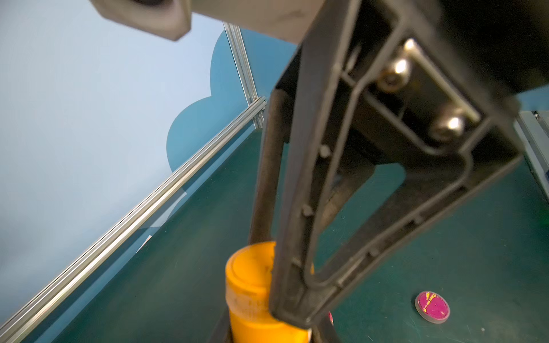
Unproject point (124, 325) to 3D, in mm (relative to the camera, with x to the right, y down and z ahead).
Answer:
(-256, 226, 334)

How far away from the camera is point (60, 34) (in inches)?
12.56

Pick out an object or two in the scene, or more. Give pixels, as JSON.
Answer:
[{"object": "orange jar", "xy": [250, 285]}]

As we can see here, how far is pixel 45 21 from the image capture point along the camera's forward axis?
0.305m

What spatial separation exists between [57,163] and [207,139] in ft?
1.071

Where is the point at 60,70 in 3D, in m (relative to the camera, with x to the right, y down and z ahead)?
(-0.355, -0.185, 0.325)

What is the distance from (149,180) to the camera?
1.560 ft

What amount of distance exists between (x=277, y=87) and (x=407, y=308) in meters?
0.312

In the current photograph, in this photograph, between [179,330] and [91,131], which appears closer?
[179,330]

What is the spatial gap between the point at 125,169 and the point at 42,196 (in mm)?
129

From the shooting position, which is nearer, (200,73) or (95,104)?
(95,104)

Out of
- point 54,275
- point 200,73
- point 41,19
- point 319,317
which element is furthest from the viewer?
point 200,73

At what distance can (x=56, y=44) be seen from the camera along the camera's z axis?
317 millimetres

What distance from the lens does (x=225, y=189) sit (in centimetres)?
53.3

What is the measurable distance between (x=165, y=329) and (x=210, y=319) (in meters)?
0.078

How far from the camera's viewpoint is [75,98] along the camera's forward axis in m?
0.345

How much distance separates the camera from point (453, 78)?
0.049 m

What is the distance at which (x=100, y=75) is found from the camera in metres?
0.367
